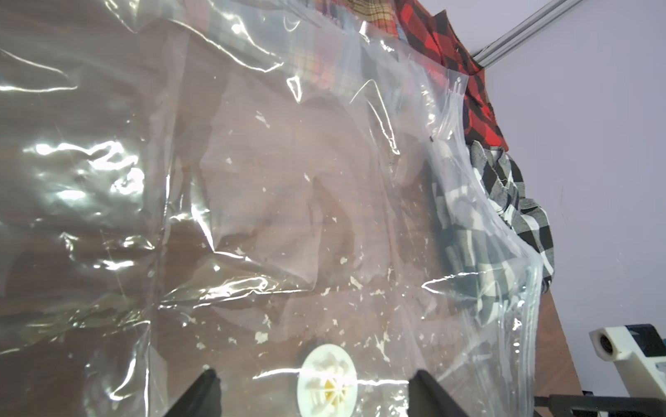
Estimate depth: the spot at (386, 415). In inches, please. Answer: 9.3 in.
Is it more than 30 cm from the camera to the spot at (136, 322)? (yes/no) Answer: No.
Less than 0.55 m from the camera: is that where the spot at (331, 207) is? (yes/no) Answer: Yes.
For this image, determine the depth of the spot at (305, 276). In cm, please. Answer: 22.0 cm.
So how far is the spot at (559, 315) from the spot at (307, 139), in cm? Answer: 64.5 cm.
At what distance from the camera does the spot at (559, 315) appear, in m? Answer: 0.598 m.
